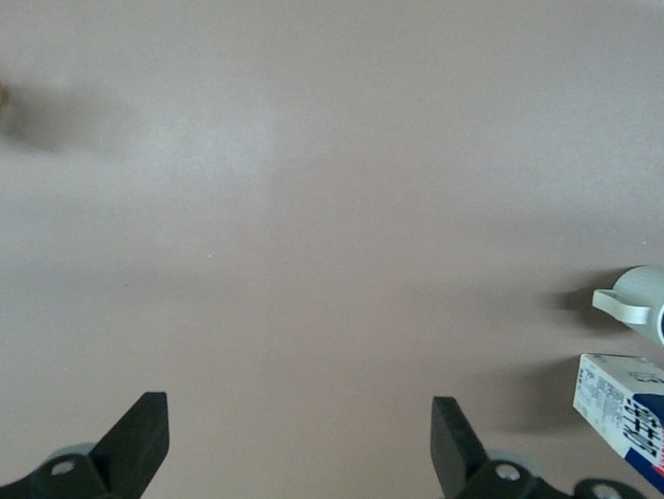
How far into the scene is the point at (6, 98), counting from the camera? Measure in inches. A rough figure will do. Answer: Its depth is about 22 in.
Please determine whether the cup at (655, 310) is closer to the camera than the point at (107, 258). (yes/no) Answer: yes
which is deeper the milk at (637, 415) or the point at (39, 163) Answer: The point at (39, 163), it's more distant.
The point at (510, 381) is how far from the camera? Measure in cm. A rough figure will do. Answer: Depth: 56 cm.
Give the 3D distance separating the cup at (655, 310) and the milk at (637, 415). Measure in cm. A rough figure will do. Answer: Around 10 cm.
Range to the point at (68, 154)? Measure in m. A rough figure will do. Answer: The camera is 0.56 m from the point at (68, 154).
